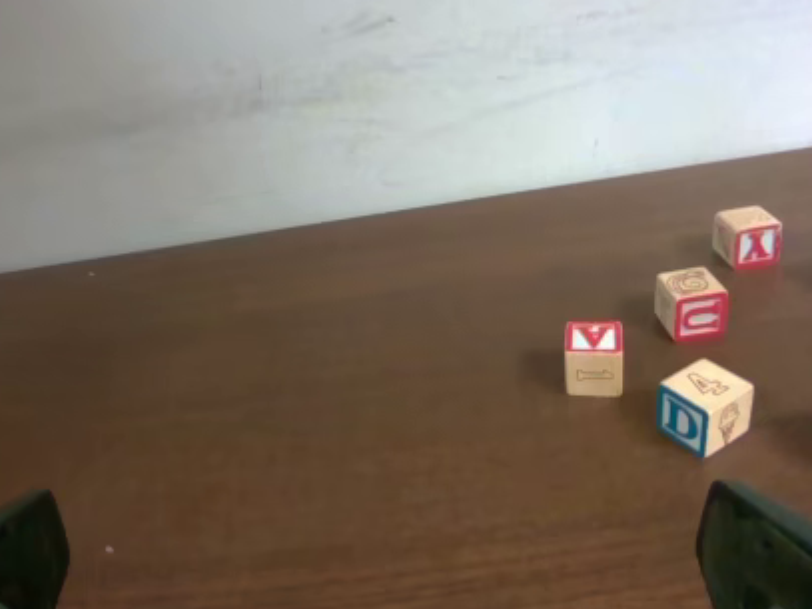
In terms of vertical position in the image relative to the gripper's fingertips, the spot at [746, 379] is further up.
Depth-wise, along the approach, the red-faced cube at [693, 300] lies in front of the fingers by 263 mm.
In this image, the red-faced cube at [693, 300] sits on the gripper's right.
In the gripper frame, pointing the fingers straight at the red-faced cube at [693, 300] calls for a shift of 179 mm right and 98 mm down.
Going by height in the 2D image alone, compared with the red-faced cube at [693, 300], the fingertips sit lower.
